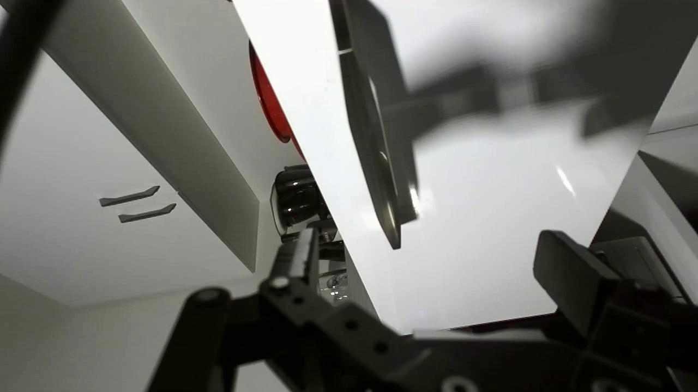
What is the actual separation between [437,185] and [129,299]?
157.3 cm

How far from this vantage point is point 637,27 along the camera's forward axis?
176 millimetres

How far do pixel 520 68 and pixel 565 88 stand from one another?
0.103 ft

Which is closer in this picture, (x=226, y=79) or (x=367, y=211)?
(x=367, y=211)

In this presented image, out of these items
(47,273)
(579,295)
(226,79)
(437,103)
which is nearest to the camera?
(579,295)

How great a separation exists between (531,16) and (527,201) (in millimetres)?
146

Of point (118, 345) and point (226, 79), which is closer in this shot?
point (226, 79)

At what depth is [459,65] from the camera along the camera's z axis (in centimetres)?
18.7

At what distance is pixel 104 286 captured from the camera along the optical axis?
4.621 ft

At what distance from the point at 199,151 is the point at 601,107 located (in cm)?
111.2

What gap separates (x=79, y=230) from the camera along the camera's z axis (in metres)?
1.14

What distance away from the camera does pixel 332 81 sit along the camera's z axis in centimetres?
18.3

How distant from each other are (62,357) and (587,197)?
68.47 inches

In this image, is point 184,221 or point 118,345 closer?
point 184,221

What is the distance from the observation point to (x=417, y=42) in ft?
0.57

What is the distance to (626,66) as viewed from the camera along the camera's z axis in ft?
0.64

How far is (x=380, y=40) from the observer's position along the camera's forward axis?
6.75 inches

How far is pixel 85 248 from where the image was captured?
120.8cm

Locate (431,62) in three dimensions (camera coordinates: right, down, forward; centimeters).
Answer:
(3.8, -6.2, 18.4)

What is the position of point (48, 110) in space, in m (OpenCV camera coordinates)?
(-0.606, -0.175, 0.807)

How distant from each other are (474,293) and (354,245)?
16.3 centimetres

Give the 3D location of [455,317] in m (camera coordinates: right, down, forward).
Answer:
(0.119, 0.135, 0.447)

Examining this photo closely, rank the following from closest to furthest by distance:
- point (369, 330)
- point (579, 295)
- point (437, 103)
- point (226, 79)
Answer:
point (369, 330) < point (579, 295) < point (437, 103) < point (226, 79)
